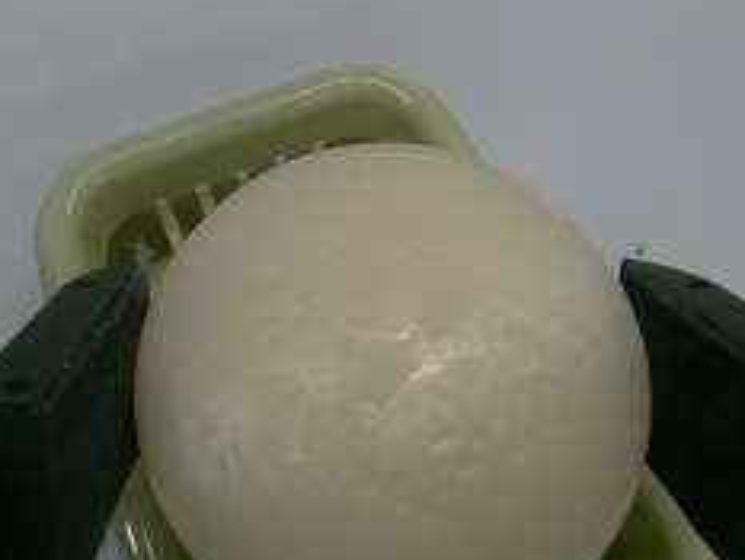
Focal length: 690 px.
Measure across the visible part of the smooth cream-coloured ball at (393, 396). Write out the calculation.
Actual span ~ 6.0 cm
Edge pixels: (139, 396), (647, 396)
Span in pixels = 647 - 139 = 508 px
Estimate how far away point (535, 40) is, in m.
0.19
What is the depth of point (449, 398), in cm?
7.3
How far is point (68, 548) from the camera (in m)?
0.07
